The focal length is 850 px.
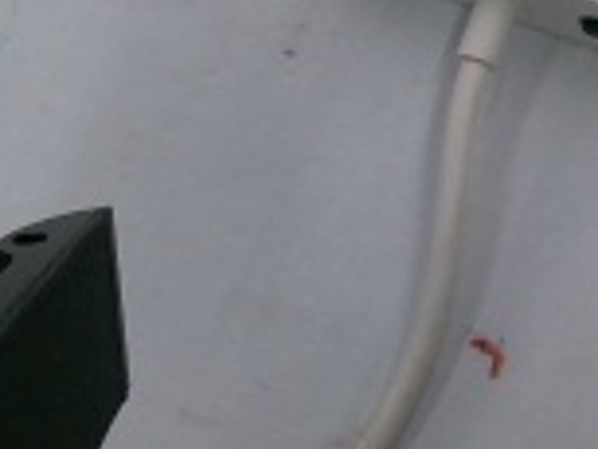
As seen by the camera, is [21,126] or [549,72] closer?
[549,72]

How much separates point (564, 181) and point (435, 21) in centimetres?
5.3

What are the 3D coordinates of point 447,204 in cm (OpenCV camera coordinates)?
(3.7, -0.5, 20.8)

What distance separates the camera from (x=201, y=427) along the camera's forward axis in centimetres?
22.0

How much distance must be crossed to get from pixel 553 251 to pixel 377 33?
0.072 meters

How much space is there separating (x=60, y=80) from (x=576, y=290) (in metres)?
0.146

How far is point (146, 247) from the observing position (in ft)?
0.741

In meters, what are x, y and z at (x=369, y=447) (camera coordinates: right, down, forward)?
(0.018, 0.056, 0.209)

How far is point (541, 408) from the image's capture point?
207mm

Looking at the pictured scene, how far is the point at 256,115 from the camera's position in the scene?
224 mm

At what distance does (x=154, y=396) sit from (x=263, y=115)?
0.258 ft

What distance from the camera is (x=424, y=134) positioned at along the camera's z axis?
21.7 cm

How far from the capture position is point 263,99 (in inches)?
8.83

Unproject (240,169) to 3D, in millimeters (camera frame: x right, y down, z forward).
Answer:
(-15, -14, 224)

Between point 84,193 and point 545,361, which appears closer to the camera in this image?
point 545,361

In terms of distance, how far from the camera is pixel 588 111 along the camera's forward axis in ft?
0.693

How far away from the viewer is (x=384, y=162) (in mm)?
218

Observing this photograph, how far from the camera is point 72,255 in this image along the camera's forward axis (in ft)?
0.310
